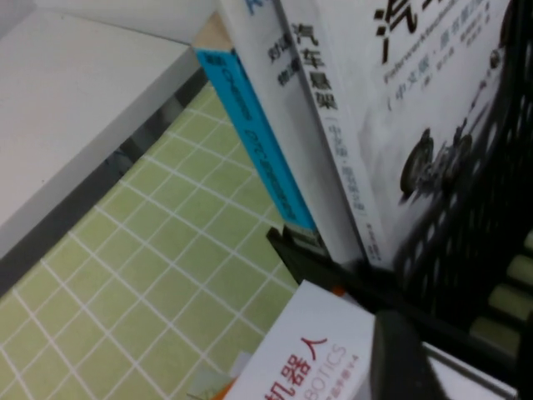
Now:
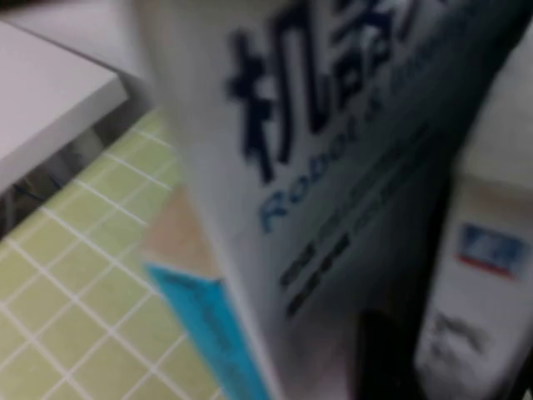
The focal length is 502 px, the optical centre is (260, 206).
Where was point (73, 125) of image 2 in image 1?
[160, 93]
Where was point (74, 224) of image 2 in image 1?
[167, 163]
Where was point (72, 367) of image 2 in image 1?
[175, 259]
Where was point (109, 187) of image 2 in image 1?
[191, 133]
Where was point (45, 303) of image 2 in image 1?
[152, 220]
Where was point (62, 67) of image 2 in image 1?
[147, 49]
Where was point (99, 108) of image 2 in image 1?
[179, 77]
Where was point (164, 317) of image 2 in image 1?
[239, 217]
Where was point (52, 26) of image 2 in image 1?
[135, 18]
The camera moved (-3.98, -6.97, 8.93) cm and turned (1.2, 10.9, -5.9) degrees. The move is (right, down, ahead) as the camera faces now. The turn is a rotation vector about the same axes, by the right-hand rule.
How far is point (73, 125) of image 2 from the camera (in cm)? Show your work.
Same point in image 1: (160, 93)
Lens distortion: small
Corrected for the turn = (160, 93) rotated by (-1.2, -10.9, 5.9) degrees = (69, 83)
Disparity in y = 83 − 125 = -42 px
Pixels from centre = 83 − 206 = -123 px
Depth = (focal length × move down − pixels from centre × move ahead) / disparity = (502 × (-6.97) − (-123) × 8.93) / (-42) = (-3498.94 − (-1098.39)) / (-42) = -2400.55 / (-42) = 57.2 cm
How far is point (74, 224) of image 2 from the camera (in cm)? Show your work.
Same point in image 1: (167, 163)
Lens distortion: small
Corrected for the turn = (167, 163) rotated by (-1.2, -10.9, 5.9) degrees = (69, 157)
Disparity in y = 157 − 224 = -67 px
Pixels from centre = 157 − 206 = -49 px
Depth = (focal length × move down − pixels from centre × move ahead) / disparity = (502 × (-6.97) − (-49) × 8.93) / (-67) = (-3498.94 − (-437.57)) / (-67) = -3061.37 / (-67) = 45.7 cm
